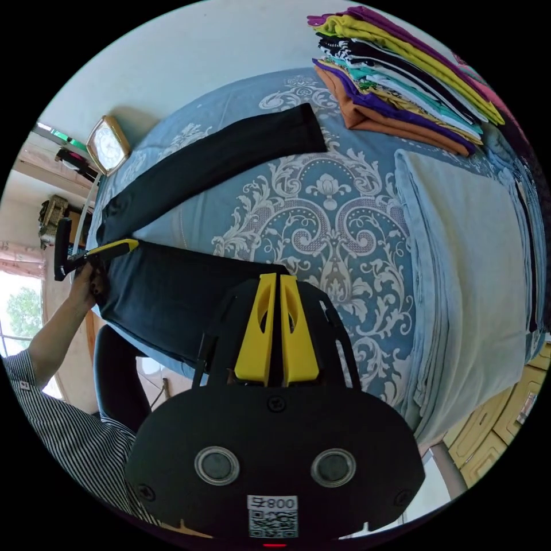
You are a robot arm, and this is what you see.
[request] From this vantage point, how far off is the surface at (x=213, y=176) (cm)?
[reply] About 24.0 centimeters from the camera.
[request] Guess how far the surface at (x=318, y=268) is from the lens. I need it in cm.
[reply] Maybe 18.4 centimeters.
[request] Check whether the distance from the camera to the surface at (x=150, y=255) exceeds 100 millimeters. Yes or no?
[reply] yes
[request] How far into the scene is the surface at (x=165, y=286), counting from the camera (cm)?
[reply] I'd say 23.7 centimeters.
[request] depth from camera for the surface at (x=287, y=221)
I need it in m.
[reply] Depth: 0.199 meters.
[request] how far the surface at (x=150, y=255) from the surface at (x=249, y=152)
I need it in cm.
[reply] Around 26.9 centimeters.
